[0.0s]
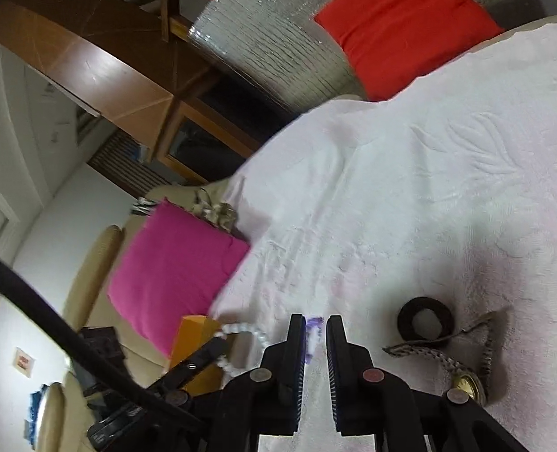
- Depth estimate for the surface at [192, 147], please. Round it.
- Approx. 106 centimetres.
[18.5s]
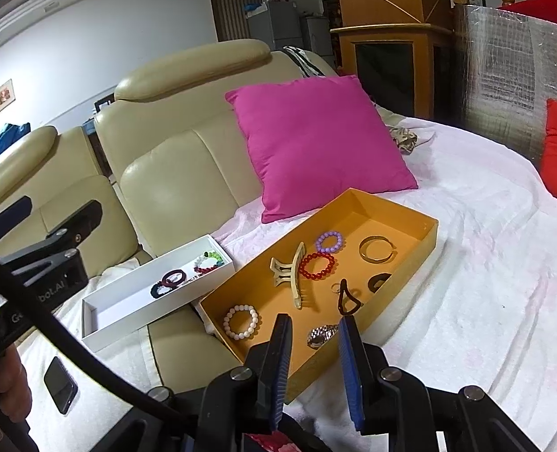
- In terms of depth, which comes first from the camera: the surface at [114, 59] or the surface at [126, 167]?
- The surface at [126, 167].
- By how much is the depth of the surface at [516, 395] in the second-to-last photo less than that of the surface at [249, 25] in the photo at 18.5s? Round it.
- 366 centimetres.
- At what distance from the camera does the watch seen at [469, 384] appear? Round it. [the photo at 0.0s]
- Approx. 11 centimetres.
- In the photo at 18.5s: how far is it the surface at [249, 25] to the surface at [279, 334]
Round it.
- Approx. 507 centimetres.
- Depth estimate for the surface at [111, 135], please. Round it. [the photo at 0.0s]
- Approx. 427 centimetres.
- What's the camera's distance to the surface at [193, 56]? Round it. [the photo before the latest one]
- Approx. 94 centimetres.
